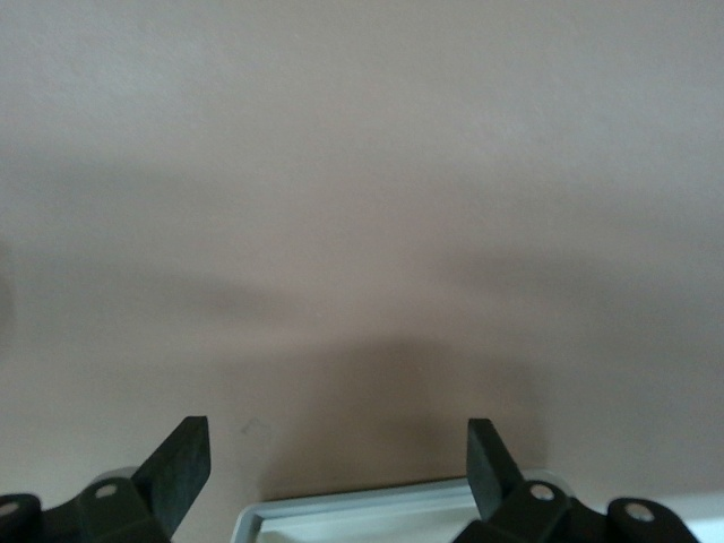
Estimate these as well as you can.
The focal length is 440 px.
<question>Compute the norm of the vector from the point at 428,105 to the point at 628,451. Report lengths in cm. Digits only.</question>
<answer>35.4</answer>
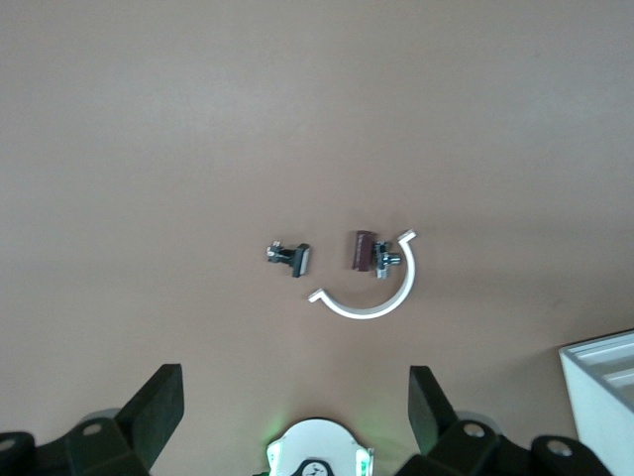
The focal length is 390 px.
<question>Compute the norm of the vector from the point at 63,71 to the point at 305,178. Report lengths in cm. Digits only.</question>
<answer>40.8</answer>
